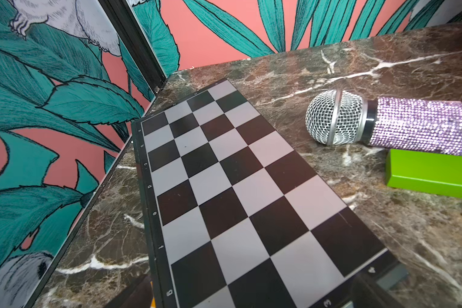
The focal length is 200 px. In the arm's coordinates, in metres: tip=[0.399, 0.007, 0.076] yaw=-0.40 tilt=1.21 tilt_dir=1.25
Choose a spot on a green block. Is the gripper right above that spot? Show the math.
Green block: at (450, 175)
Where the gripper would land: (261, 300)
Error right in the image: about 0.146 m
Error up in the image: about 0.073 m
Image right, in the arm's axes = (cos(yaw), sin(yaw)) = (cos(-0.40), sin(-0.40)) = (0.921, -0.389)
Image up, in the arm's axes = (-sin(yaw), cos(yaw)) = (0.389, 0.921)
Move = error right * image right + error up * image up = 0.146 * (0.921, -0.389) + 0.073 * (0.389, 0.921) = (0.163, 0.010) m
Goal = tip + move = (0.399, 0.007) + (0.163, 0.010) = (0.562, 0.017) m
Distance to move = sqrt(0.163^2 + 0.010^2) = 0.163 m
Lined up (within 0.02 m)? 0.163 >= 0.02, so no
